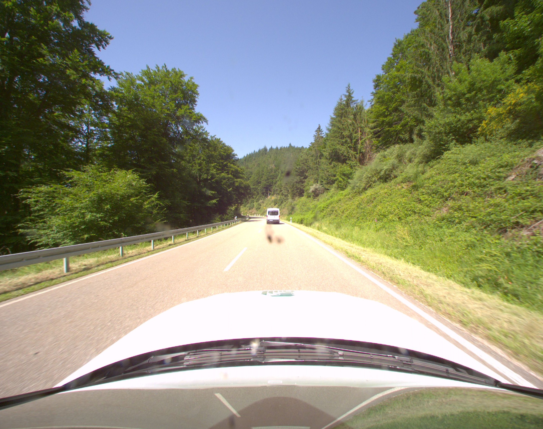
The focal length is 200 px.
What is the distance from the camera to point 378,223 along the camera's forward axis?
12346 millimetres

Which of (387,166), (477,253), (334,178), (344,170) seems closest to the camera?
(477,253)

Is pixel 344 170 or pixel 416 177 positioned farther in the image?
pixel 344 170

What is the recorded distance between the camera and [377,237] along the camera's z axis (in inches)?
430

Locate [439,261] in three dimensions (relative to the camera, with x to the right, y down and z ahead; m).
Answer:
(5.28, 1.53, 6.52)

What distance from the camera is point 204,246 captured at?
10.3 meters

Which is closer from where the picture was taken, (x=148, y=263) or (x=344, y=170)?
(x=148, y=263)

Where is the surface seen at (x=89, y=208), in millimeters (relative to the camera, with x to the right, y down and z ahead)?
(-12348, -312, 13486)

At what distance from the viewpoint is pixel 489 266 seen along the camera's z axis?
15.2ft

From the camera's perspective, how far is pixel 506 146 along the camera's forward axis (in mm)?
10190

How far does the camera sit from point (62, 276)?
5.35 metres

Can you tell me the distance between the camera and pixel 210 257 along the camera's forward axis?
24.6ft

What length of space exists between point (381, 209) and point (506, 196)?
6.75m

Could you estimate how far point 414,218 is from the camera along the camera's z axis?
10.1 meters

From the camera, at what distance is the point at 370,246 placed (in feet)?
34.1

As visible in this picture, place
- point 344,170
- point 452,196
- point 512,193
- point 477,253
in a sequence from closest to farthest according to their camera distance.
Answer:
point 477,253, point 512,193, point 452,196, point 344,170

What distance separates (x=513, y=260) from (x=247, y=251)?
25.5 feet

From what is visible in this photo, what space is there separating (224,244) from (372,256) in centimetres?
697

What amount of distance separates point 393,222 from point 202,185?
169 feet

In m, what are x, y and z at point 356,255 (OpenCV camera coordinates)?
(2.84, 1.46, 7.13)

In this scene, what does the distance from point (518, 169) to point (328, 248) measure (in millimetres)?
7700

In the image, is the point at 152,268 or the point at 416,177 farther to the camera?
the point at 416,177

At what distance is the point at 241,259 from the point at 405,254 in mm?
6321
